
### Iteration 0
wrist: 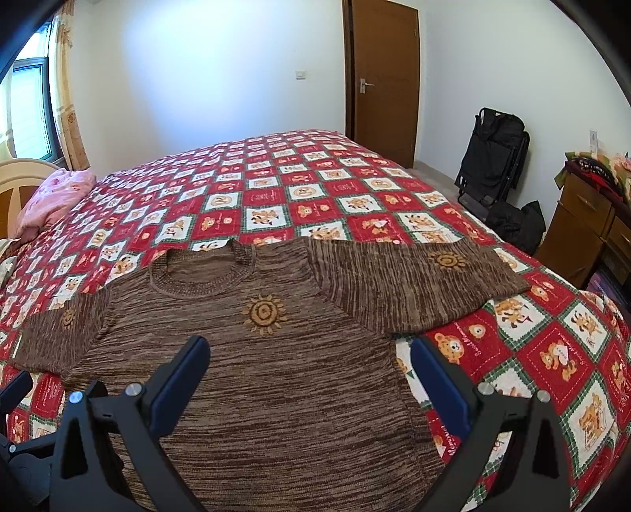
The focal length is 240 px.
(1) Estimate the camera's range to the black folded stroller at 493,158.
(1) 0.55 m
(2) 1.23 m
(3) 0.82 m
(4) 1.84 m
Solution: 2
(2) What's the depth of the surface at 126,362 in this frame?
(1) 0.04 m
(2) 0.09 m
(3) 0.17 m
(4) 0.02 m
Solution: 3
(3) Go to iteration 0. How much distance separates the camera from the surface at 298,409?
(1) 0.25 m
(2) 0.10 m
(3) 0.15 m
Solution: 3
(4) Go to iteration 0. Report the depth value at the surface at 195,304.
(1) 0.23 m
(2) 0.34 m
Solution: 1

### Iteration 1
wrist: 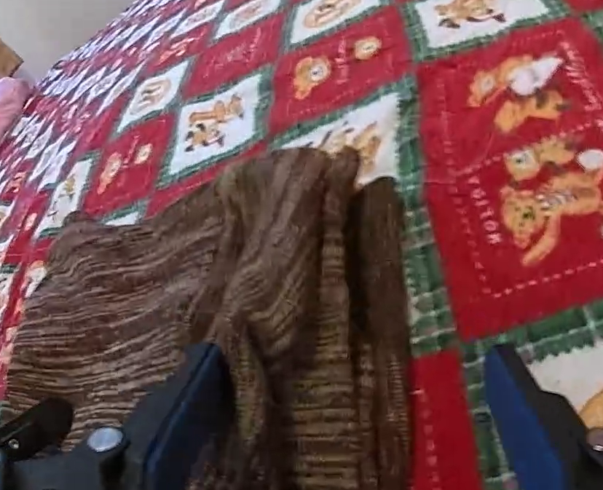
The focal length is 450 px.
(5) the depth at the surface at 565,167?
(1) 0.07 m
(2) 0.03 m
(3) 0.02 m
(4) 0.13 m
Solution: 4
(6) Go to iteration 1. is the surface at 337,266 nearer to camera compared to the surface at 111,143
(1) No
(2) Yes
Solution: 2
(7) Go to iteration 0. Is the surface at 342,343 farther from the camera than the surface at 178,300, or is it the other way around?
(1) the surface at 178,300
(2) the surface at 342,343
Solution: 1

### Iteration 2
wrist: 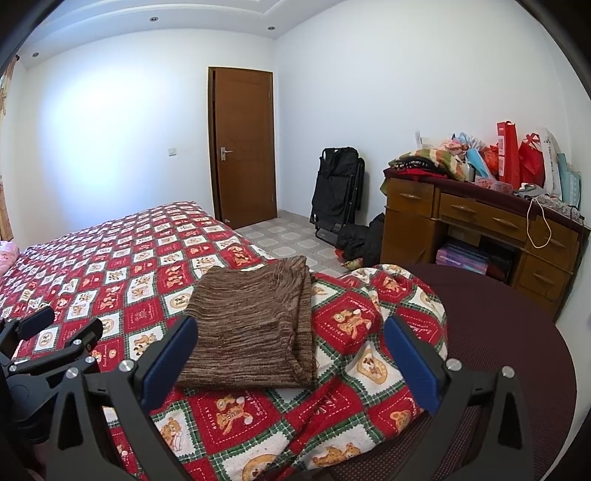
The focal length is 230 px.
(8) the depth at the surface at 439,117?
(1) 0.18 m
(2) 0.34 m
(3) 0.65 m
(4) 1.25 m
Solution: 4
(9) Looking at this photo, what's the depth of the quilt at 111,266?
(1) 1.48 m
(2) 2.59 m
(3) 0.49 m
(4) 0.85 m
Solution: 3
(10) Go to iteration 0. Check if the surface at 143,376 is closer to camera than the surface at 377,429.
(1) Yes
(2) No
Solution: 2
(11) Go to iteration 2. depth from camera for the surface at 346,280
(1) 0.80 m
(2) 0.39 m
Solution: 2
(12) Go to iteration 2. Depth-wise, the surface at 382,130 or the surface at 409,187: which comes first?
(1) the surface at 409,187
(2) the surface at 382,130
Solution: 1
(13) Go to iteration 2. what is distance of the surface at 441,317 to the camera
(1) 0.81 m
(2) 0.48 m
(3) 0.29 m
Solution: 3
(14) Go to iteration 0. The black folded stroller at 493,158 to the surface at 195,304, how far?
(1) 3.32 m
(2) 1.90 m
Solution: 2
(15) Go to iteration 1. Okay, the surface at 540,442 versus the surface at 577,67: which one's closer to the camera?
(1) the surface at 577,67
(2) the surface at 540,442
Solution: 2
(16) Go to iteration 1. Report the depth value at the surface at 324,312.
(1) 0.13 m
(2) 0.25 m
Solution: 1
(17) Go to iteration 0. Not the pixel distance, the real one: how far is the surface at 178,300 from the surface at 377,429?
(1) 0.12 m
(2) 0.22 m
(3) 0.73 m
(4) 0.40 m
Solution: 2
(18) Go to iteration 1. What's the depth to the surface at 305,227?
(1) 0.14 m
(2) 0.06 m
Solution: 1
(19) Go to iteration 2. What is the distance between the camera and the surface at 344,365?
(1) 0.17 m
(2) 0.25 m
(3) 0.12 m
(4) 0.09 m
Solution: 2
